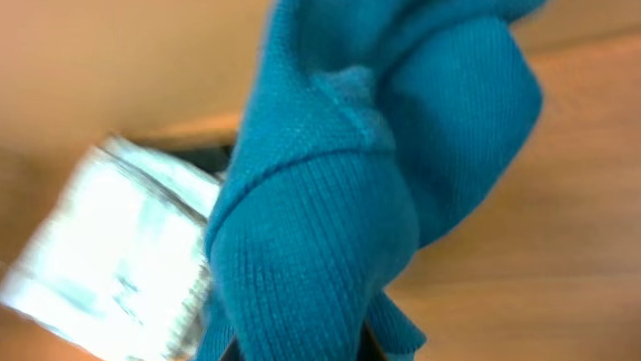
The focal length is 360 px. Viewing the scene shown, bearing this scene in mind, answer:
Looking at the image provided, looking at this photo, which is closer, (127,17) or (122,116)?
(127,17)

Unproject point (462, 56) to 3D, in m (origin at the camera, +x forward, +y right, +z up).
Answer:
(0.139, 0.054, 0.047)

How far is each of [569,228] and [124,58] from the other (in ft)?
1.536

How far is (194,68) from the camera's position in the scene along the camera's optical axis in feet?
1.303

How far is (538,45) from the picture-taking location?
384 millimetres

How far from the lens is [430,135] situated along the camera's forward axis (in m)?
0.137

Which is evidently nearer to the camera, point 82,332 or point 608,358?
point 608,358

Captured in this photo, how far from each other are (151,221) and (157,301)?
0.090 metres

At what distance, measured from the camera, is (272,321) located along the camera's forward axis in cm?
6.4

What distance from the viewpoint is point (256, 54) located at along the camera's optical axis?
14.97 inches

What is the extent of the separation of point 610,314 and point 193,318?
363 millimetres

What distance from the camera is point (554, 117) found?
1.200ft

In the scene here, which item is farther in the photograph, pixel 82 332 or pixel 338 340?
pixel 82 332

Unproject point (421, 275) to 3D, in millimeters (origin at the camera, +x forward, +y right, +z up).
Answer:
(359, 99, -94)

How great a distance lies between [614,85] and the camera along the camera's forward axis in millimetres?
357

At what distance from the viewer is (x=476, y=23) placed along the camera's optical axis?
141 mm

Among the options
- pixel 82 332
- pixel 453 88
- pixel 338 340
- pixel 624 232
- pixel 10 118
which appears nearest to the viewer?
pixel 338 340

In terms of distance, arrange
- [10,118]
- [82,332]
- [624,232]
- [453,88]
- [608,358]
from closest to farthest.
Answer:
[453,88], [608,358], [624,232], [82,332], [10,118]

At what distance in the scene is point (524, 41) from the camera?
38.0 cm

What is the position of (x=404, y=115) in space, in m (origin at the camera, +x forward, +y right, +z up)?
(0.140, 0.032, 0.025)

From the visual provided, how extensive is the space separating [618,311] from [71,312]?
1.700 feet

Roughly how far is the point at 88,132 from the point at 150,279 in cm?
30.5

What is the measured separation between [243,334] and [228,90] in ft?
1.360
